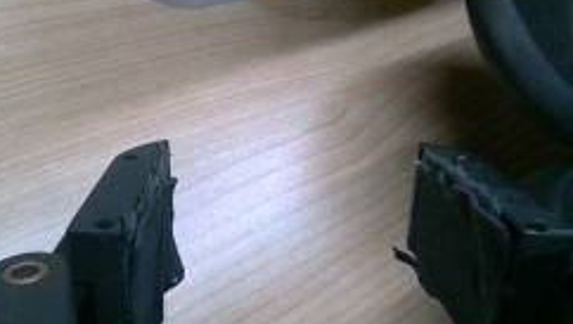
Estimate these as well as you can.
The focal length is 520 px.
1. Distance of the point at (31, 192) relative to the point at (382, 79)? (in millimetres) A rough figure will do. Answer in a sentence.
The 3D distance between the point at (382, 79) and the point at (31, 192) comes to 157 mm.
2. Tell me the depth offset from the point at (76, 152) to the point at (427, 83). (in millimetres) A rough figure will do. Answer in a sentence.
The point at (427, 83) sits deeper in the scene than the point at (76, 152), by 81 mm.
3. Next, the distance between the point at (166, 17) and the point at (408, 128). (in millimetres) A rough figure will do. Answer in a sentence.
The distance of the point at (166, 17) from the point at (408, 128) is about 114 mm.
